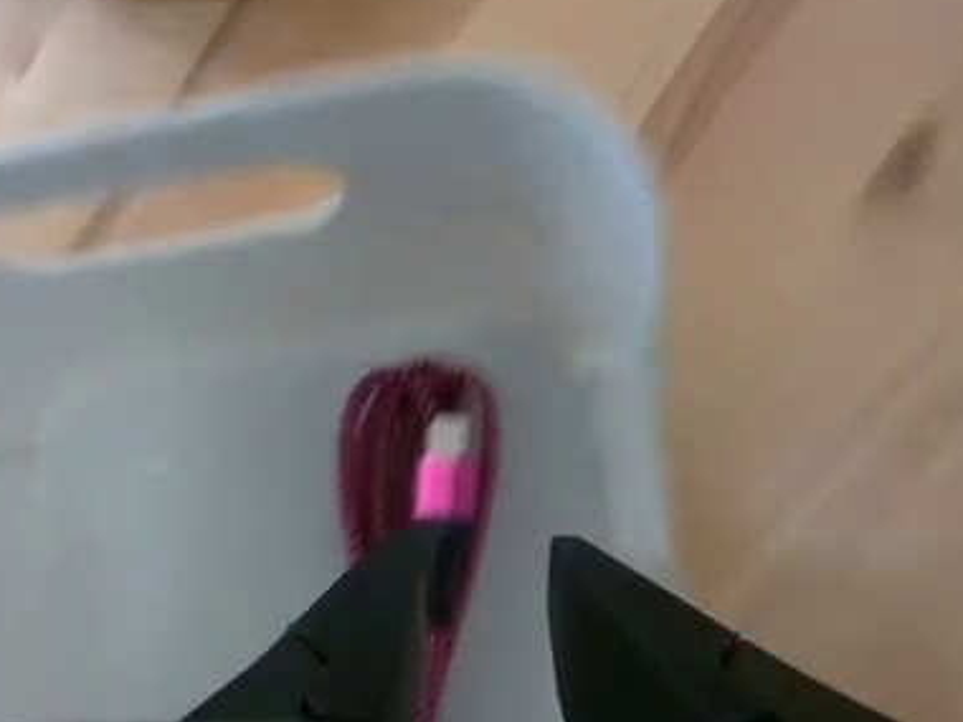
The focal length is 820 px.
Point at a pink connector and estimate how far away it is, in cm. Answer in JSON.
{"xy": [447, 469], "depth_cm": 15.6}
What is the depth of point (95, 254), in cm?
18.0
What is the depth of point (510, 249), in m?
0.15
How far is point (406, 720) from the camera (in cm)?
7.5
